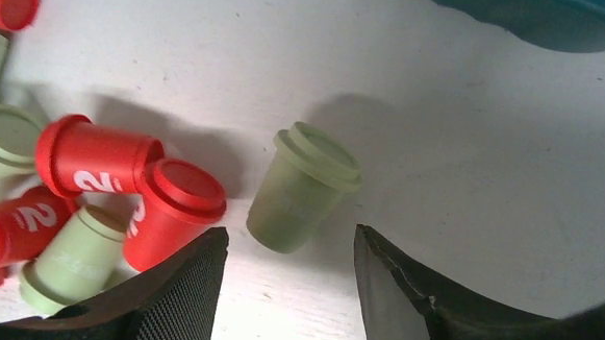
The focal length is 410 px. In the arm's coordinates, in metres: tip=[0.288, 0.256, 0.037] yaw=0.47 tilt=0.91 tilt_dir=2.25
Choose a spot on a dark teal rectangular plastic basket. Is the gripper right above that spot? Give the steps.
Dark teal rectangular plastic basket: pixel (554, 7)
Spot straight below the gripper: (276, 239)
Error right in the picture ≈ 0.082 m
Error up in the picture ≈ 0.064 m
Picture right, in the arm's axes = (cos(yaw), sin(yaw)) = (cos(0.47), sin(0.47)) = (0.892, 0.453)
Picture up, in the arm's axes = (-sin(yaw), cos(yaw)) = (-0.453, 0.892)
Move = error right · picture right + error up · picture up = 0.082 · (0.892, 0.453) + 0.064 · (-0.453, 0.892) = (0.044, 0.094) m
Goal = tip + move = (0.288, 0.256) + (0.044, 0.094) = (0.332, 0.350) m
Distance to move = √(0.044² + 0.094²) = 0.104 m
Lined up (within 0.02 m)? 0.104 ≥ 0.02, so no
